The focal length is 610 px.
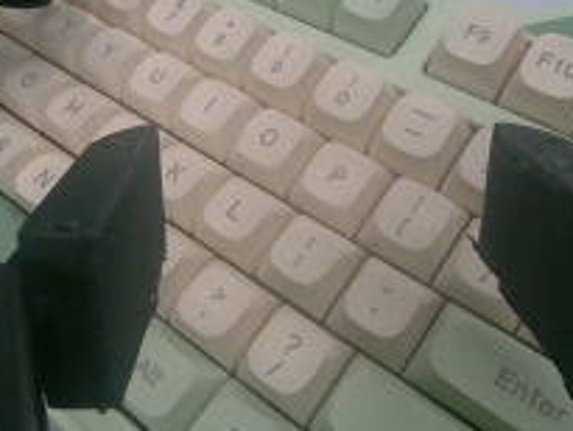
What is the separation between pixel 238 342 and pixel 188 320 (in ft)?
0.04

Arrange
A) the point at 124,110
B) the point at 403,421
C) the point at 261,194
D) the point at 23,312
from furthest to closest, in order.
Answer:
the point at 124,110 → the point at 261,194 → the point at 403,421 → the point at 23,312

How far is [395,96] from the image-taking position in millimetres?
140

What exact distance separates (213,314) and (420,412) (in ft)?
0.14

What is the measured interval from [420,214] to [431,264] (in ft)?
0.04

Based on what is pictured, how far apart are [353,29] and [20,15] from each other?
0.330 ft

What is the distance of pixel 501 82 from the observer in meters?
0.14

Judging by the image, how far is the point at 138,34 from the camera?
0.557 feet

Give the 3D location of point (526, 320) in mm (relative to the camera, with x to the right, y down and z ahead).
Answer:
(34, 15, 88)

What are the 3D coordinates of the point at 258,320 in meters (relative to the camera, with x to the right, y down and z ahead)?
(-0.006, 0.021, 0.124)

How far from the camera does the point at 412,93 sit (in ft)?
0.45

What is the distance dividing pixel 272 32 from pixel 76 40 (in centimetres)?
5.6

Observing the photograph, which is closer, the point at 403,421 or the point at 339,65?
the point at 403,421

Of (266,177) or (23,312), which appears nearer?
(23,312)

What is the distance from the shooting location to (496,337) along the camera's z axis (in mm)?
115

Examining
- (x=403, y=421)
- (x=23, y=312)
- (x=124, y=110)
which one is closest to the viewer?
(x=23, y=312)

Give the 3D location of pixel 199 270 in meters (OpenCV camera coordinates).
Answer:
(-0.019, 0.012, 0.132)

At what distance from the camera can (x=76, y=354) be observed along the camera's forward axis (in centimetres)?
7.3

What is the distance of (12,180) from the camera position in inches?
5.95

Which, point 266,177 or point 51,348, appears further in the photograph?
point 266,177

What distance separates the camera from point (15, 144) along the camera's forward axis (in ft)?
0.51

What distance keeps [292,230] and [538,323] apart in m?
0.06

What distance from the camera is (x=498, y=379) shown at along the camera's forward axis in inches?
4.39
